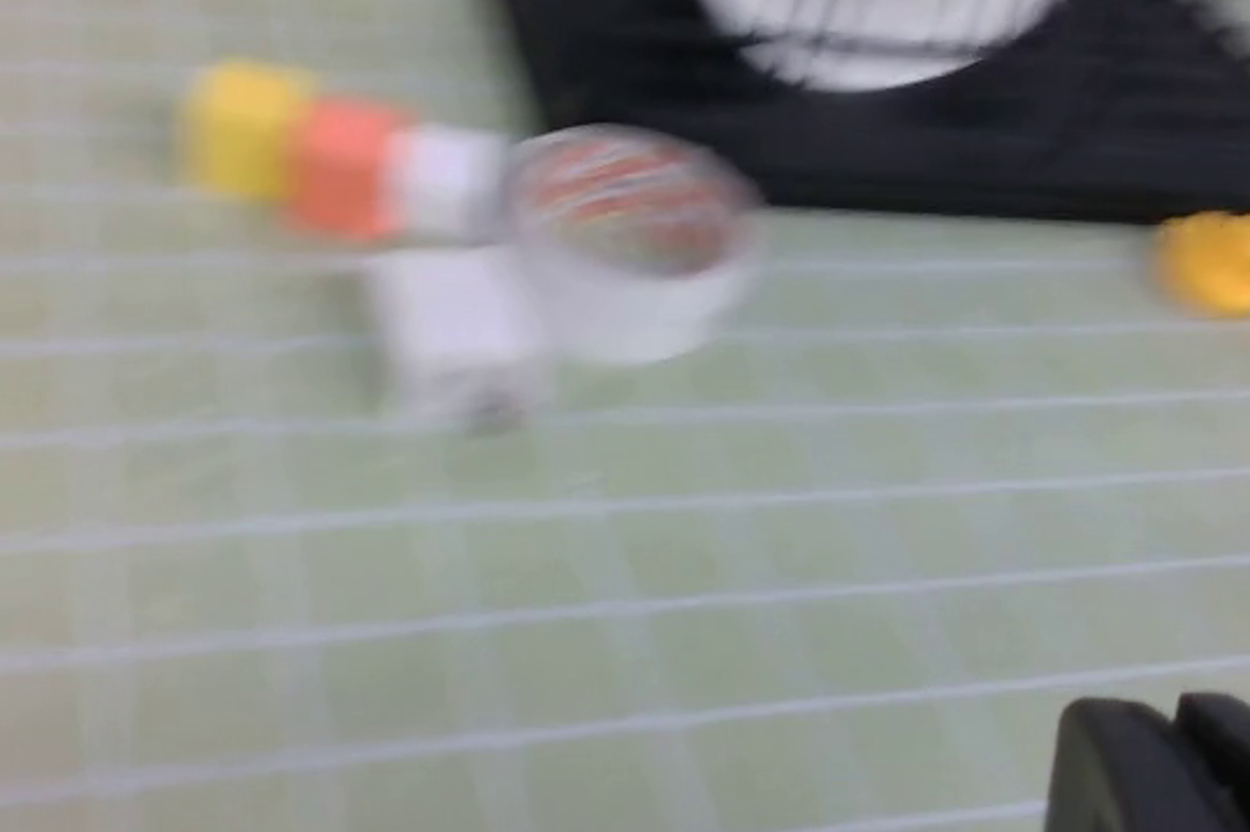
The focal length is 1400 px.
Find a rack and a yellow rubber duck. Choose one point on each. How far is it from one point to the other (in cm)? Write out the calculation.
Rack: at (1139, 110), depth ≈ 69.5 cm
Yellow rubber duck: at (1225, 265), depth ≈ 59.2 cm
Difference in the image plane ≈ 9.0 cm
Depth difference = 69.5 - 59.2 = 10.3 cm
Total distance = sqrt(difference in the image plane^2 + depth difference^2) = sqrt(9.0^2 + 10.3^2) = 13.7 cm
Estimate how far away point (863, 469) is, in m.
0.488
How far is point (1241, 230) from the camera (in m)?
0.591
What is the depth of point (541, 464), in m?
0.457
